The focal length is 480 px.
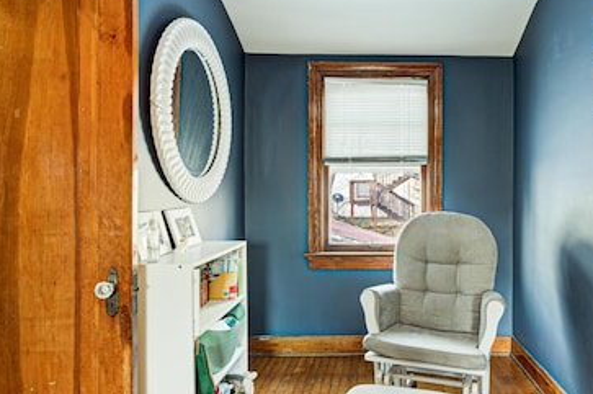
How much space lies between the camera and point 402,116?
3.59m

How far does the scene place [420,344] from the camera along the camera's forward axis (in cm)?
242

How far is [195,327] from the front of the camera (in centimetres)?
192

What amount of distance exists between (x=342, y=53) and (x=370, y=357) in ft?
7.25

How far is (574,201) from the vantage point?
2.35 metres

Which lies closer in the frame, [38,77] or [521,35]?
[38,77]

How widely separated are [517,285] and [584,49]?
182 centimetres

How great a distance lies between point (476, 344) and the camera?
2.44 m

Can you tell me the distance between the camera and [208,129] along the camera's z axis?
282cm

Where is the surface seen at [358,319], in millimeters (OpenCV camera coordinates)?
(483, 924, 3613)

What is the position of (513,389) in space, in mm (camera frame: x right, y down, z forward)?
(1345, 1196, 2798)

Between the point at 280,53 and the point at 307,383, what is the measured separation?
235 centimetres

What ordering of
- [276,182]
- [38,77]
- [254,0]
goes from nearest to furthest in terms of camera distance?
[38,77] → [254,0] → [276,182]

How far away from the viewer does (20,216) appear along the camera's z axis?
1.83 meters

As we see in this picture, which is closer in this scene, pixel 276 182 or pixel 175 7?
pixel 175 7

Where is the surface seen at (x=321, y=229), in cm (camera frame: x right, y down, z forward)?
(20, 25, 368)

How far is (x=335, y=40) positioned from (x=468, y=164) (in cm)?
135

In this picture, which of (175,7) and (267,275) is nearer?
(175,7)

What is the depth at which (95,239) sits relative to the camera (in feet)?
5.84

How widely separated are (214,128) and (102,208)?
124 centimetres

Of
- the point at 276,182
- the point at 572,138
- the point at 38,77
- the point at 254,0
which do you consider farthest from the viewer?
the point at 276,182

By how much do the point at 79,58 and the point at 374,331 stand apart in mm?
1875

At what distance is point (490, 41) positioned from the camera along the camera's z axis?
331 cm
